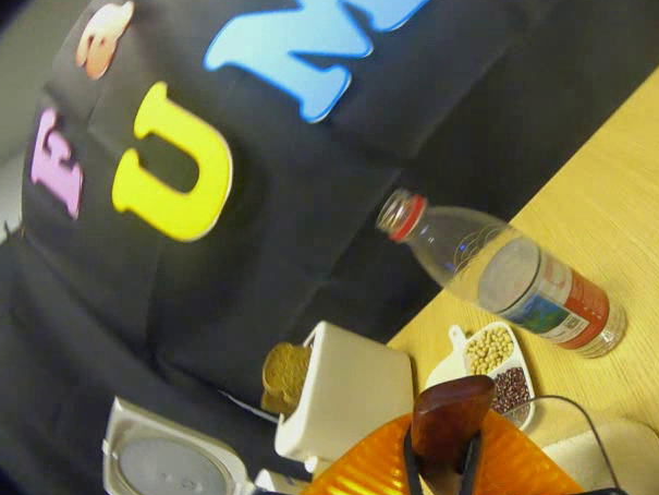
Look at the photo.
(1) How far do you reckon the spot at [564, 324] is from the dark wooden spoon near [449, 413]?
A. 8 cm B. 16 cm
Solution: B. 16 cm
(2) Let me know the depth of the spot at [564, 324].
A. 19 cm B. 34 cm
Solution: A. 19 cm
(3) What's the z-distance of the dark wooden spoon near [449, 413] from the camera?
A. 19 cm B. 9 cm C. 4 cm D. 2 cm
Solution: B. 9 cm
(4) When you look at this picture and think about how far things are from the camera, which would you say is nearer, the spot at [168, 313] or the spot at [339, 124]?
A. the spot at [339, 124] B. the spot at [168, 313]
Solution: A. the spot at [339, 124]
(5) Tell me the distance from the viewpoint to the spot at [313, 298].
A. 73 cm B. 38 cm
Solution: A. 73 cm
(6) How far is it from the spot at [339, 124] over to the spot at [178, 92]?
A. 37 cm B. 105 cm C. 62 cm
Solution: A. 37 cm
(7) Tell me the distance from the camera to the spot at [330, 317].
A. 109 cm B. 74 cm
Solution: B. 74 cm
(8) From the camera, how far is the spot at [188, 49]?
A. 38 cm B. 56 cm
Solution: B. 56 cm
